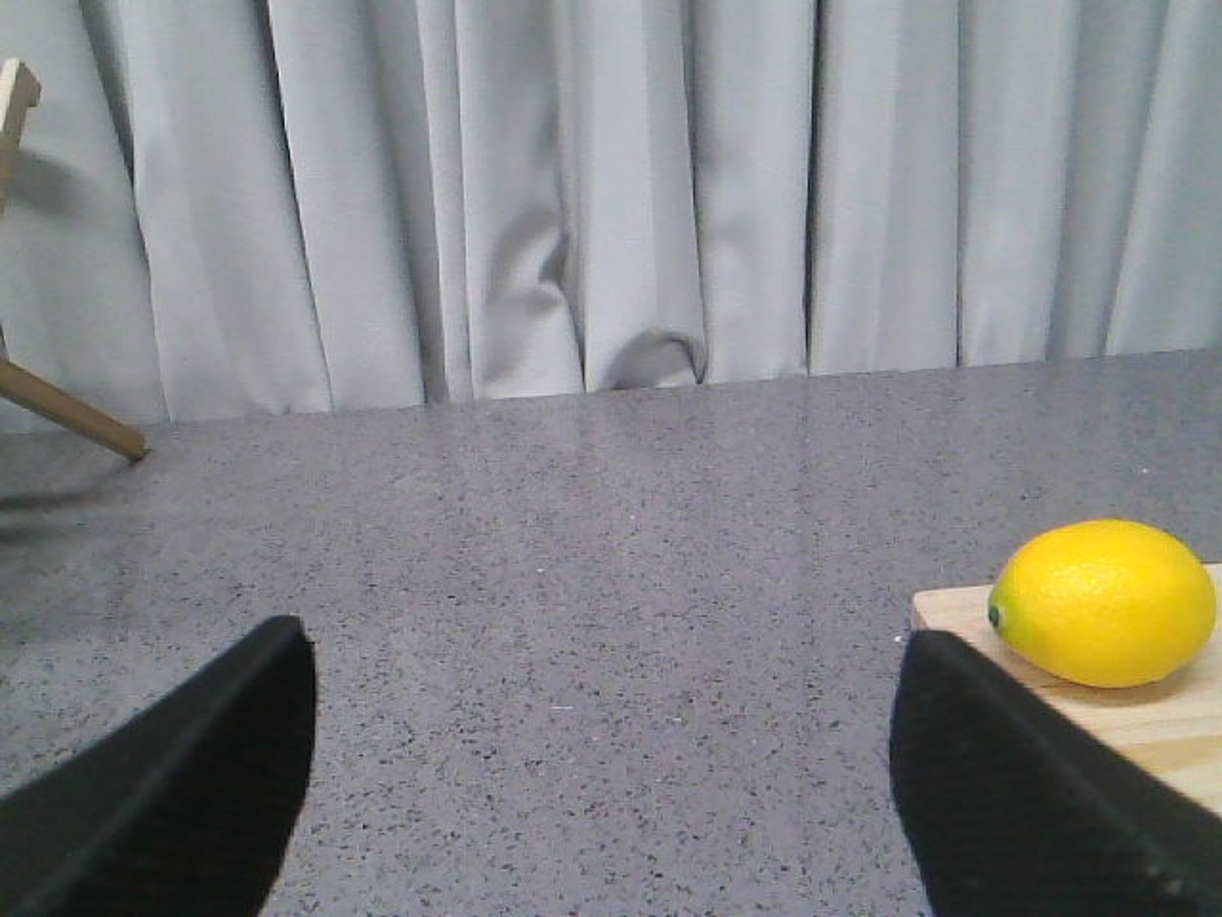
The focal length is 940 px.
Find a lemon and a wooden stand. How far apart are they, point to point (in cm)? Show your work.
Lemon: at (1104, 602), depth ≈ 35.5 cm
Wooden stand: at (23, 386), depth ≈ 56.3 cm
Difference in the image plane ≈ 53.9 cm
Depth difference = 56.3 - 35.5 = 20.8 cm
Total distance = √(difference in the image plane² + depth difference²) = √(53.9² + 20.8²) = 57.8 cm
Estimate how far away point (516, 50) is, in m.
0.658
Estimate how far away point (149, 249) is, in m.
0.682
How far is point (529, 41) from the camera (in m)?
0.663
